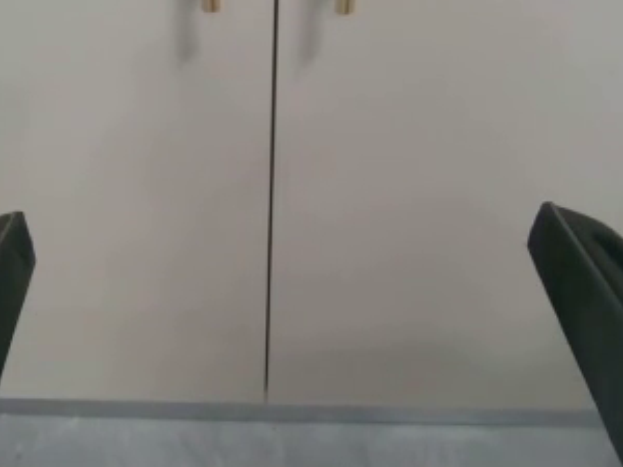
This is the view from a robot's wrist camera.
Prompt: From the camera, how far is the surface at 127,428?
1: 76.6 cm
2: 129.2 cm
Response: 1

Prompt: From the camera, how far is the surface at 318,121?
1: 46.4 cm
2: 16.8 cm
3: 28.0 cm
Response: 1

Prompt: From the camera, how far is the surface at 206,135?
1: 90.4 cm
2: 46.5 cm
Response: 2

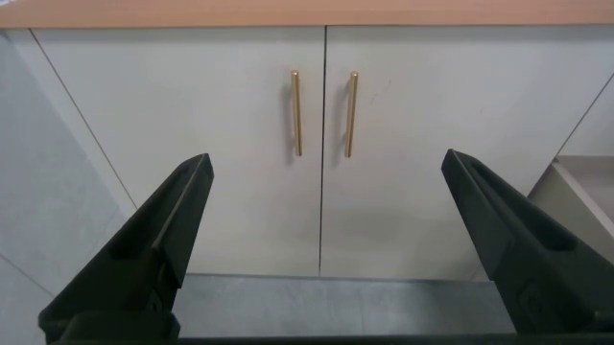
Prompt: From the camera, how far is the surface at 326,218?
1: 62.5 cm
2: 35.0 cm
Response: 1

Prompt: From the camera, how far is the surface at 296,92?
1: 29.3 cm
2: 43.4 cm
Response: 2

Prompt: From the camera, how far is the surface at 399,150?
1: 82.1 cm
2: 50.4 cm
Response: 2

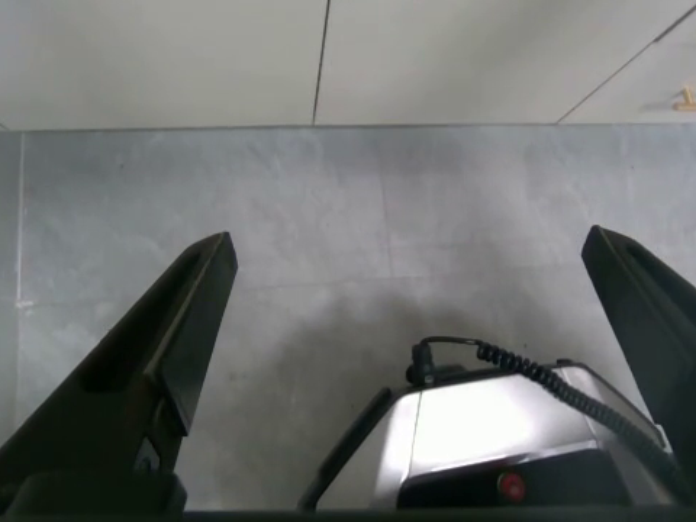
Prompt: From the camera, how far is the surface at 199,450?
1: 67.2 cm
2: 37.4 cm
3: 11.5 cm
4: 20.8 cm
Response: 1

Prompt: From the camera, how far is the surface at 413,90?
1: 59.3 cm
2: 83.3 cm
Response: 1

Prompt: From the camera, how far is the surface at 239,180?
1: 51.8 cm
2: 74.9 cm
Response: 2

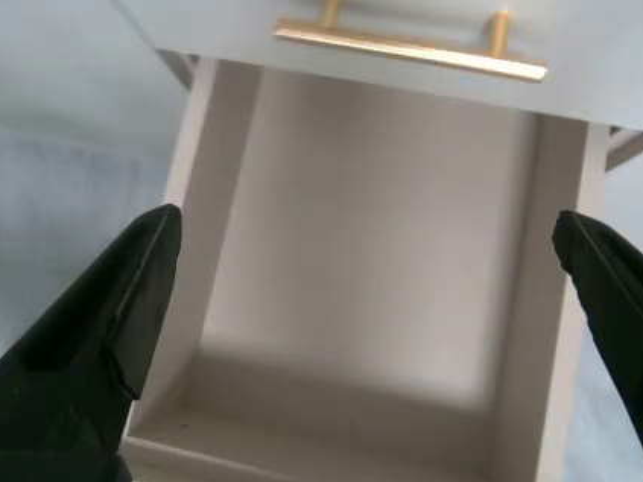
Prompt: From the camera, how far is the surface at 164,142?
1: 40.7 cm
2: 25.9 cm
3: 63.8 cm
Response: 3

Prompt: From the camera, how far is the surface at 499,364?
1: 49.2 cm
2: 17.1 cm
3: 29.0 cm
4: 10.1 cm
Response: 1

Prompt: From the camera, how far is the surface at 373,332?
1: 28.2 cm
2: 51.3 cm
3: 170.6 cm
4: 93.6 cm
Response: 2

